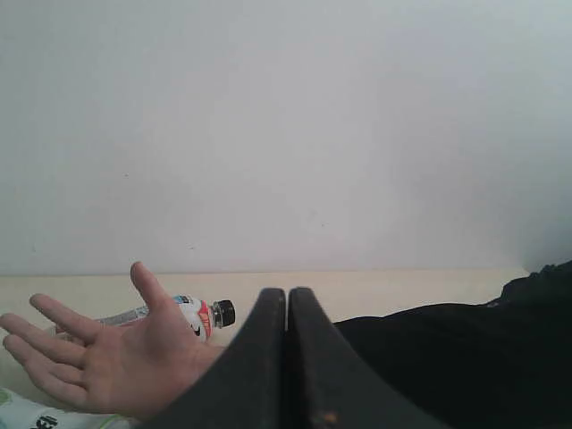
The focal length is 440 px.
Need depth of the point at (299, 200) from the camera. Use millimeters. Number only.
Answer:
685
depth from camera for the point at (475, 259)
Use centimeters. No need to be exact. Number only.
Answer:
73
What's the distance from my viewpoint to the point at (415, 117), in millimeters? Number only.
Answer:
650
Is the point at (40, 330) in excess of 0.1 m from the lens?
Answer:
yes
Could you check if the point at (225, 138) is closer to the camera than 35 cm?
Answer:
no
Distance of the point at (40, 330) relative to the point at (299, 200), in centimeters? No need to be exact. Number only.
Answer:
41
